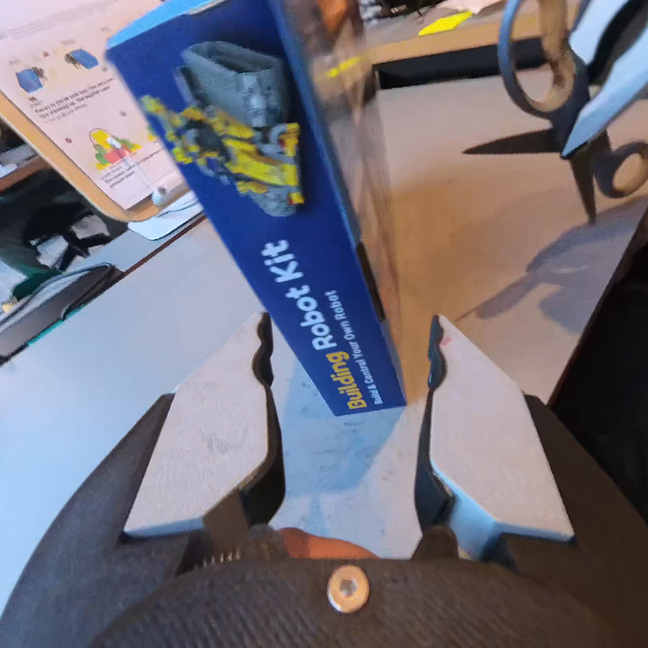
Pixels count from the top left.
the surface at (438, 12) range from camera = 80.7 centimeters
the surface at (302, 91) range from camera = 11.9 centimeters
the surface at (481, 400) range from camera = 8.4 centimeters
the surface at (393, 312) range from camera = 24.9 centimeters
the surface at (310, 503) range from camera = 21.9 centimeters
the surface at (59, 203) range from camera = 195.2 centimeters
